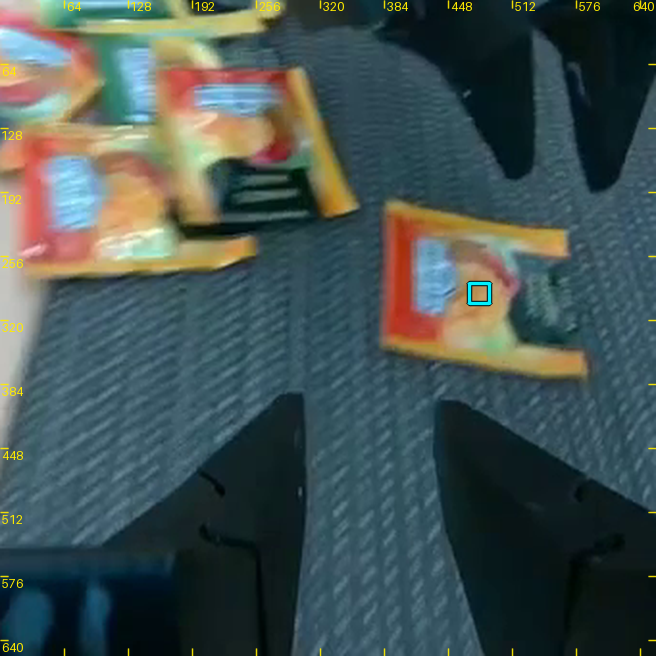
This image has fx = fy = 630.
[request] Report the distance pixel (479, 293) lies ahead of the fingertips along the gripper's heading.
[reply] 12.7 cm.
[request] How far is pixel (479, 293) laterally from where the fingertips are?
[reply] 4.8 cm to the right.
